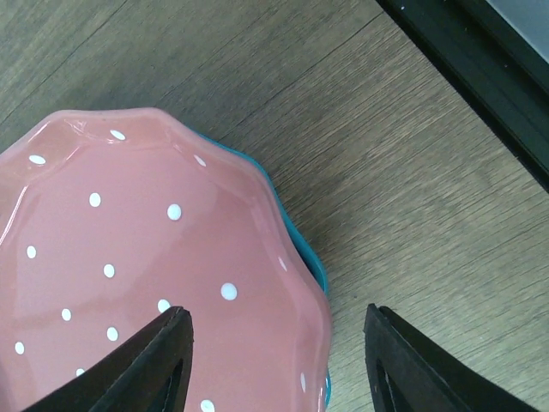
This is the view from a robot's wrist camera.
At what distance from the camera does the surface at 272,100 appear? 6.4 in
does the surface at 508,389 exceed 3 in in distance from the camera yes
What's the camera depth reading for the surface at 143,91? 7.0 in
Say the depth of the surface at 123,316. 5.8 in
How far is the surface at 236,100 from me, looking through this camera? 6.6 in
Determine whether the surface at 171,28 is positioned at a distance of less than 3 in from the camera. no
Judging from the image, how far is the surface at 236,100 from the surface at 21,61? 5.5 in
